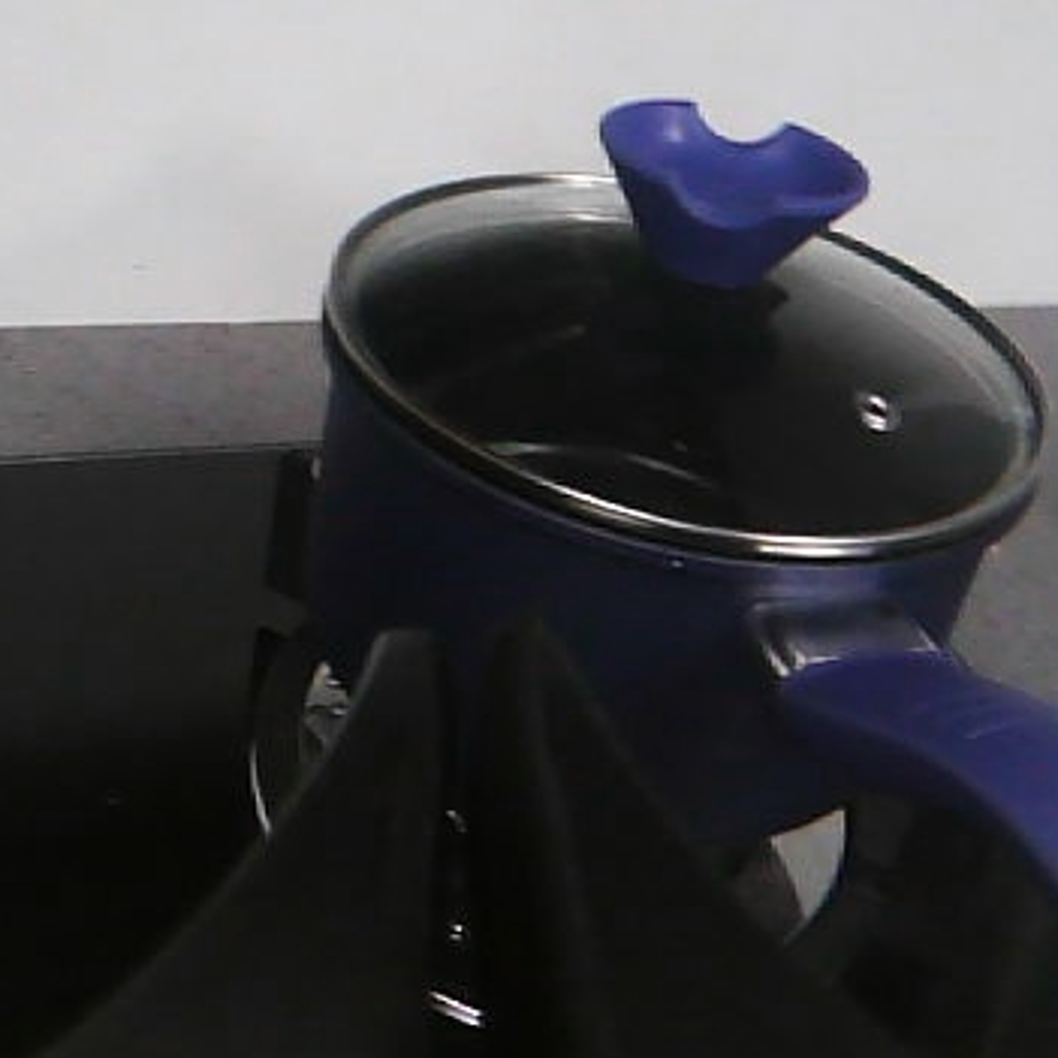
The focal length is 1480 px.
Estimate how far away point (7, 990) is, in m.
0.339
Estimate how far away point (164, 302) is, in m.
0.601
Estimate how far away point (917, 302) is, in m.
0.379
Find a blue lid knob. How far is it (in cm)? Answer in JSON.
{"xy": [721, 209], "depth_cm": 31.4}
